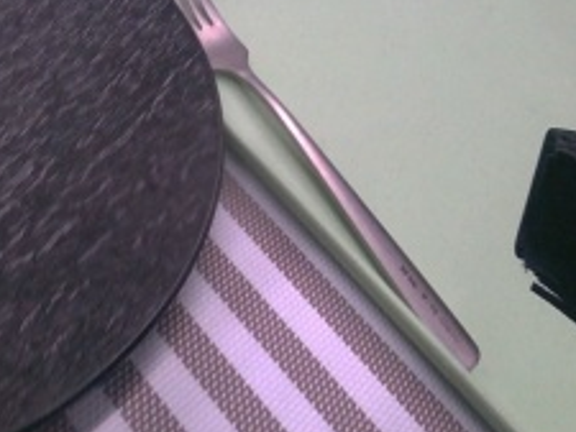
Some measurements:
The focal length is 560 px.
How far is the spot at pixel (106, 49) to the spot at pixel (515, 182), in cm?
16.8

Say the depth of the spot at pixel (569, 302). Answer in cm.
8.9

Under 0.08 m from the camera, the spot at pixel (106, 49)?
No

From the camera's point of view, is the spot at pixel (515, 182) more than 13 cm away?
Yes

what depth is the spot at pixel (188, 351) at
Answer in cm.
16.4

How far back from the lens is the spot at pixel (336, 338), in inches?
7.2

